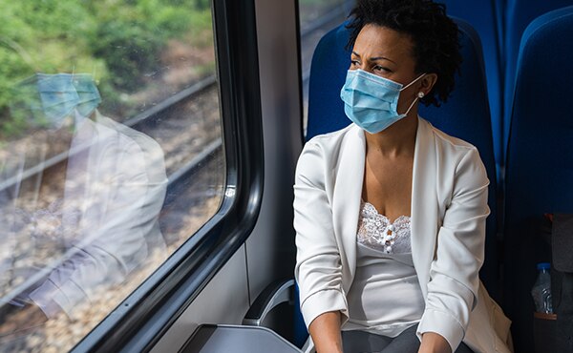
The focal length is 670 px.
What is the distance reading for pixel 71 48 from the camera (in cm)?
144

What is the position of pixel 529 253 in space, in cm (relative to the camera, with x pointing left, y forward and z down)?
(-67, 185, 21)

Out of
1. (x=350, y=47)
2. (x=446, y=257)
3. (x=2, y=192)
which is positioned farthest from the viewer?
(x=350, y=47)

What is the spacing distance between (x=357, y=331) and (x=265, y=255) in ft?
2.18

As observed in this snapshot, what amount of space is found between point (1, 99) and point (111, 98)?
0.35 meters

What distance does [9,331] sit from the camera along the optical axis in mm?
1262

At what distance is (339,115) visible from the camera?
78.6 inches

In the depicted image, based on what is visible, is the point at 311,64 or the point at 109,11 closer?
the point at 109,11

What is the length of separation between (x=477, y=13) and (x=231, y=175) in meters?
1.12

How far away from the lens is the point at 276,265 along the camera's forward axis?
7.63ft

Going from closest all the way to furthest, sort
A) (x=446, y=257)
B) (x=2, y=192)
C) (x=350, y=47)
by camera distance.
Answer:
(x=2, y=192)
(x=446, y=257)
(x=350, y=47)

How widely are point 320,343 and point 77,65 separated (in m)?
0.81

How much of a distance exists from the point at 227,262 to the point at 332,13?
3.83ft

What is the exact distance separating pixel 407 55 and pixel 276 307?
42.4 inches

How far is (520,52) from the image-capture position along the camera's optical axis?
1768 mm

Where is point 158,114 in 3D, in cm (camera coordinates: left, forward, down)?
(35, 181, -17)

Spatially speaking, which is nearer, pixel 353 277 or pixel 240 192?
pixel 353 277

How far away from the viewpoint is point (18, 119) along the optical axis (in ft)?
4.31

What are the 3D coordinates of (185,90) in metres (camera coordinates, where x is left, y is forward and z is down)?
(0.29, 1.93, -0.25)

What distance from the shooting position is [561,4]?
2.30 meters

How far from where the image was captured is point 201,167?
2014 mm

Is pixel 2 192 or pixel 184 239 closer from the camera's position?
pixel 2 192

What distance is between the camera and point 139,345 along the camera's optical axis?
1.40 meters
